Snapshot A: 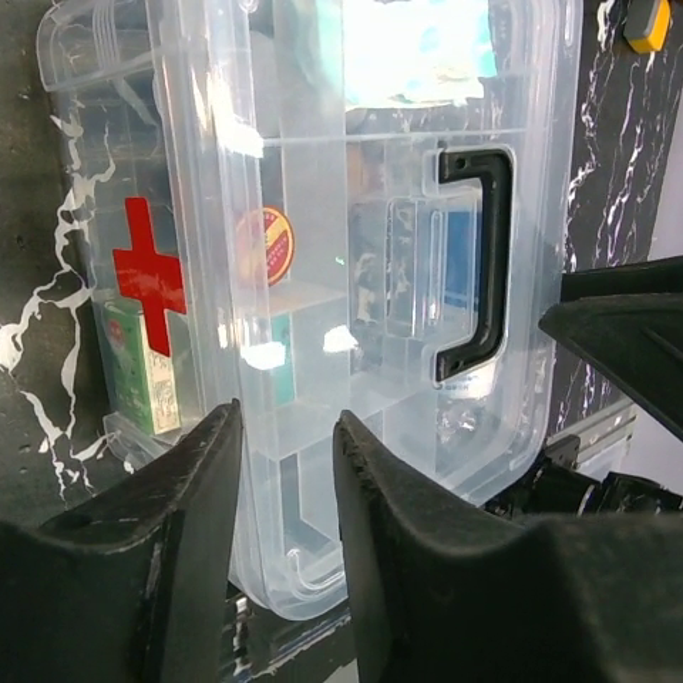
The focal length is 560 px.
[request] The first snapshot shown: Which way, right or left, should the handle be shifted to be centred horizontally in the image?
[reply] left
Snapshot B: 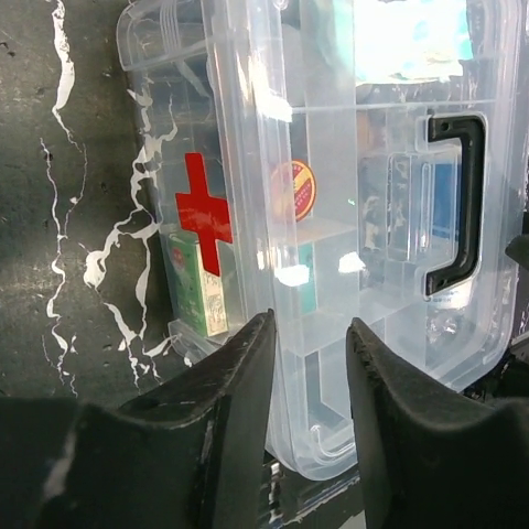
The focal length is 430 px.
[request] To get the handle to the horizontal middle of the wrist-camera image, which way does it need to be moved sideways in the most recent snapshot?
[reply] left
